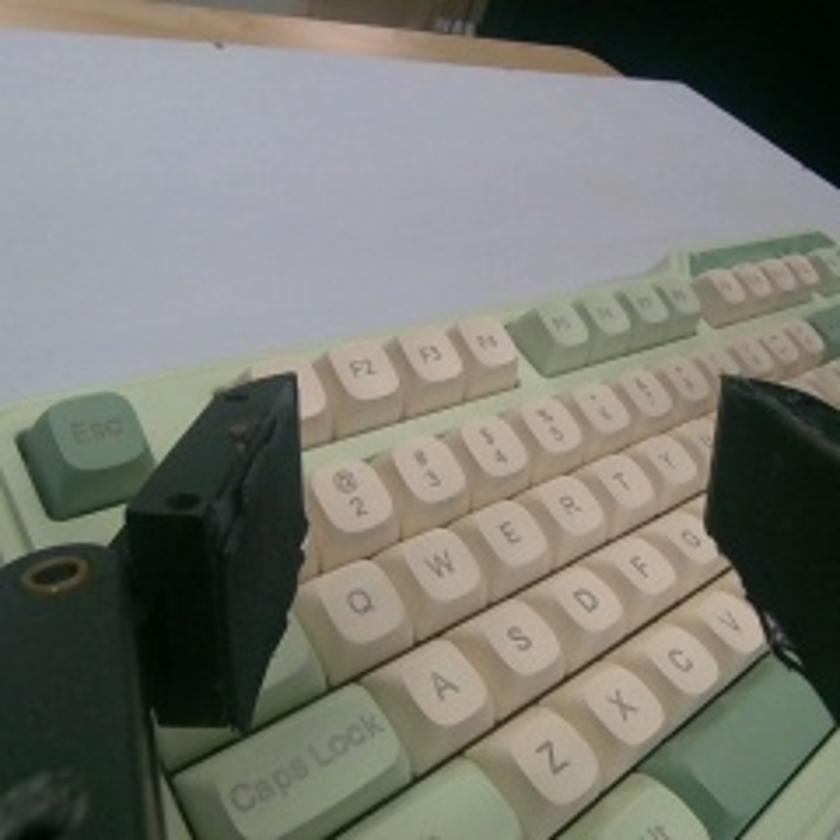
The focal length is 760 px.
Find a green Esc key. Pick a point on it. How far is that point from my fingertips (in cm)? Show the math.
Where the fingertips would meet: at (498, 434), depth ≈ 11.2 cm
Green Esc key: at (82, 446), depth ≈ 12.6 cm
Ahead = object depth − fingertip depth = 12.6 − 11.2 = 1.4 cm
Right of the fingertips ≈ -6.8 cm
Down from the fingertips ≈ 0.2 cm
Total distance = √(ahead² + right² + down²) = √(1.4² + (-6.8)² + 0.2²) = 6.9 cm
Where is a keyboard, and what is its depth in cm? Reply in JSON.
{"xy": [530, 687], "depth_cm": 13.2}
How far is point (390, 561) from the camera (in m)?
0.14
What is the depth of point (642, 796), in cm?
12.5
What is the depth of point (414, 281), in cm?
26.9
